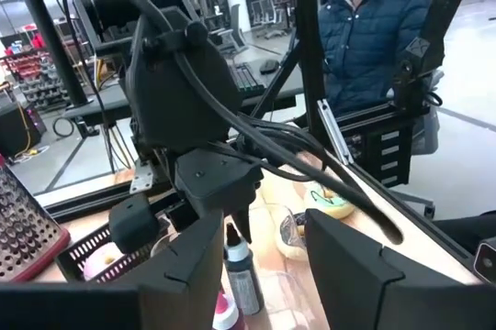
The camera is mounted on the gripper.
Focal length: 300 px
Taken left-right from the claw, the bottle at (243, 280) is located 0.6 cm left.
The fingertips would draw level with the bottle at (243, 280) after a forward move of 16.0 cm.
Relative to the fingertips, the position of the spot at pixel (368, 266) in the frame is lower.
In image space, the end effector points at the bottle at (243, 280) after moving down.
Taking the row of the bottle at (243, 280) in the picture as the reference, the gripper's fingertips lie above it.
